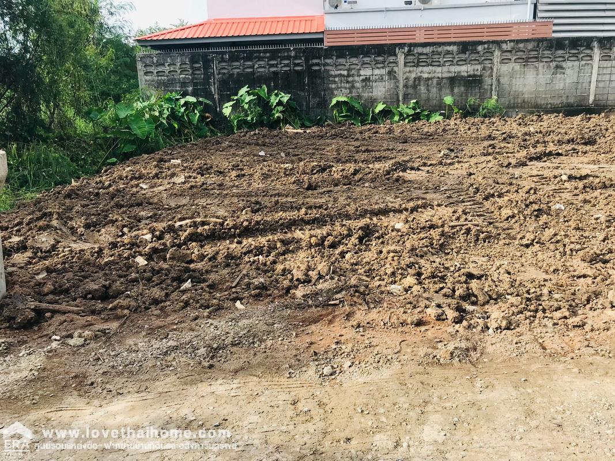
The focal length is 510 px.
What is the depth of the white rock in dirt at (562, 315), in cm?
314.1
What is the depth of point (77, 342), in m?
3.004
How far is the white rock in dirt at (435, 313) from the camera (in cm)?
318.2
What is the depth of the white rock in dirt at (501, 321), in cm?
306.6
